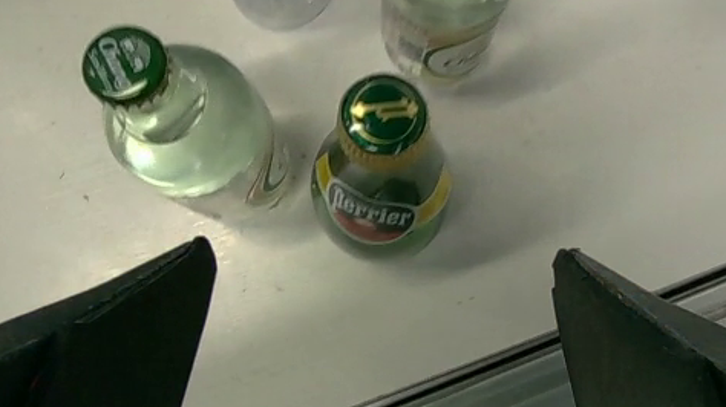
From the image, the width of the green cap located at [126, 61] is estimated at 2.6 cm.
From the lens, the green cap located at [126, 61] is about 19.1 cm away.
